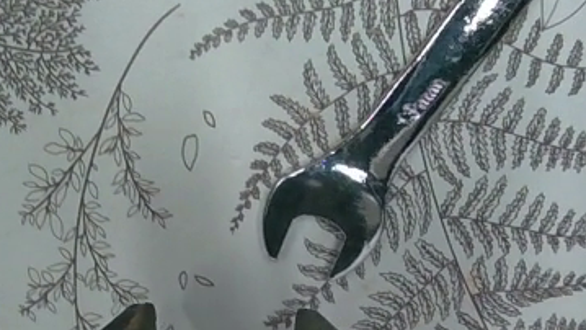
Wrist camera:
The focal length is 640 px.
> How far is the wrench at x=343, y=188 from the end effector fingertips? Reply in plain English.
Right now, the wrench at x=343, y=188 is 4.3 centimeters from the gripper tips.
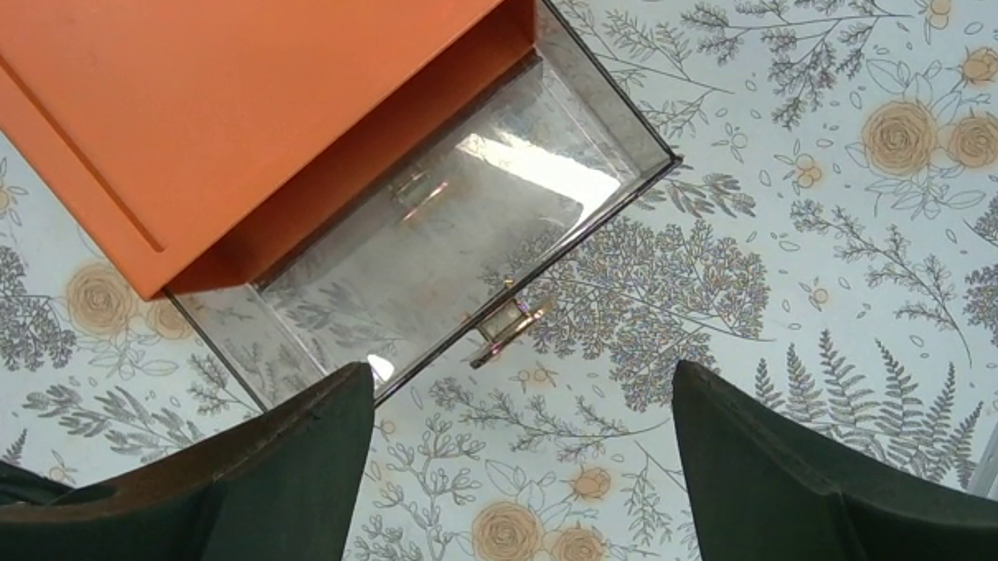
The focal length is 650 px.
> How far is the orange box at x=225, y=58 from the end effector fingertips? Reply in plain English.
Right now, the orange box at x=225, y=58 is 14.1 centimeters from the gripper tips.
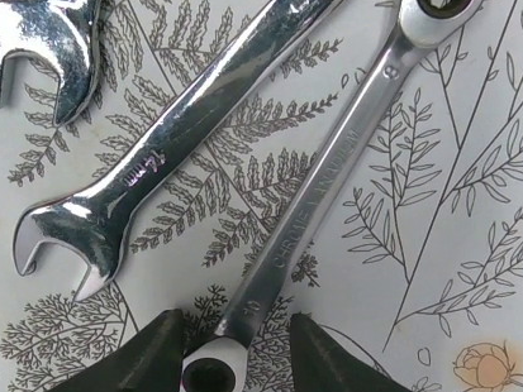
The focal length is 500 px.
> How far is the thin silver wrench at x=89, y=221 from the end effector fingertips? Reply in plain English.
Right now, the thin silver wrench at x=89, y=221 is 5.2 centimeters from the gripper tips.
